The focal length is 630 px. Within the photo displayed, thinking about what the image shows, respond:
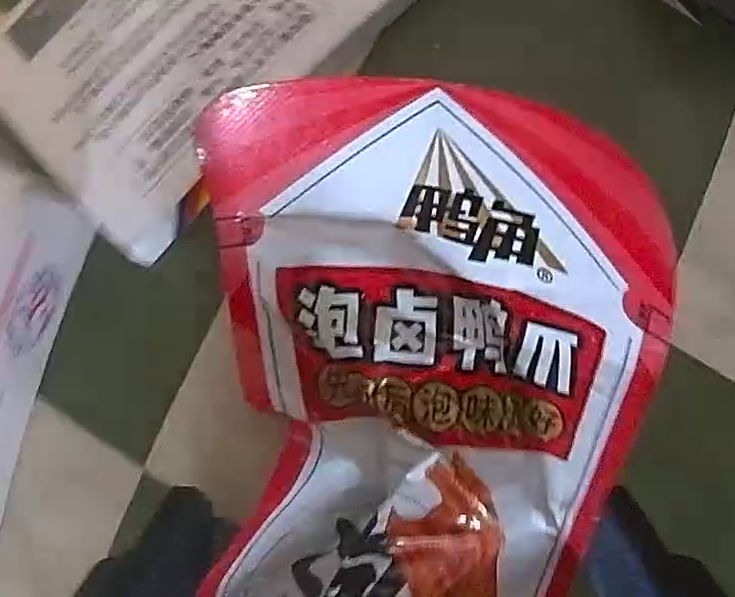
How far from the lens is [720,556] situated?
0.137 m

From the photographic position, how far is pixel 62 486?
0.467ft

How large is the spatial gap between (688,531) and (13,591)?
18.4 centimetres

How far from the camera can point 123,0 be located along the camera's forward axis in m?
0.150

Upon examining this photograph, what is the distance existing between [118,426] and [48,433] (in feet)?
0.069

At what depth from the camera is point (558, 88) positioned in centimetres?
15.2

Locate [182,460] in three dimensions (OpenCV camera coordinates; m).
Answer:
(-0.045, 0.038, 0.143)

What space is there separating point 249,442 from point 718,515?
12.2cm

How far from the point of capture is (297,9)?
14.9 centimetres

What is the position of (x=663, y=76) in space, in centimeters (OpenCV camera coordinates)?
(8.1, -6.2, 15.1)

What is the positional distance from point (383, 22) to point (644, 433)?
12.4 centimetres

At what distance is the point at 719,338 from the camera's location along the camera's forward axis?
5.60 inches

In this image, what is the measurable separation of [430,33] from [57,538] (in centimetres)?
16.4

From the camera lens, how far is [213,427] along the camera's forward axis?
5.67 inches

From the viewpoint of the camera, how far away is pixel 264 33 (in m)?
0.149

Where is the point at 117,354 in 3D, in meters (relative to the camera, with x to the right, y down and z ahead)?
(-0.063, 0.014, 0.148)

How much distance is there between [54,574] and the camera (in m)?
0.141

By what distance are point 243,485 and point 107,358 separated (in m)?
0.047
